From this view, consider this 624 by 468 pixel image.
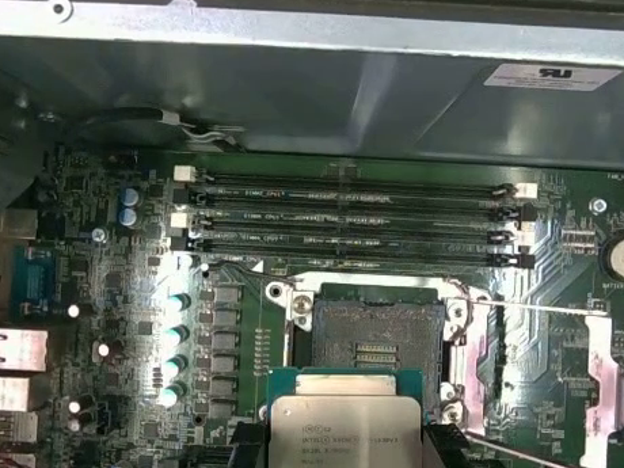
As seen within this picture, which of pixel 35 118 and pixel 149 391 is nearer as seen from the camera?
pixel 35 118

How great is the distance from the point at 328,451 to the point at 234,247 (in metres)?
0.12

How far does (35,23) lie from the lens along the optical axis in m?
0.10

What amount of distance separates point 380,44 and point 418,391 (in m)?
0.10

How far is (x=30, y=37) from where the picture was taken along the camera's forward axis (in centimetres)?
10.1

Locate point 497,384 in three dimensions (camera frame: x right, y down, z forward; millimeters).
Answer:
(85, 69, 245)

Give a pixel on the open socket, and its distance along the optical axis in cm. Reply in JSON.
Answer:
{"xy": [369, 330], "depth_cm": 24.4}

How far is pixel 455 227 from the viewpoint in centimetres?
24.6

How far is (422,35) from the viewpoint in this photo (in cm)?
10.0

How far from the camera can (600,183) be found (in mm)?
248

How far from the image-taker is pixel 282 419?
0.482ft

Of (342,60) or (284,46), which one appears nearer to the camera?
(284,46)

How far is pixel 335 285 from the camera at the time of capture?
247 millimetres

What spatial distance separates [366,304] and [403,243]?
3.3 cm

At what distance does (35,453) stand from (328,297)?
14.5 cm

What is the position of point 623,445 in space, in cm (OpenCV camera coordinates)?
(14.4, 9.8, 24.4)

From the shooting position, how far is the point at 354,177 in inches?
9.77
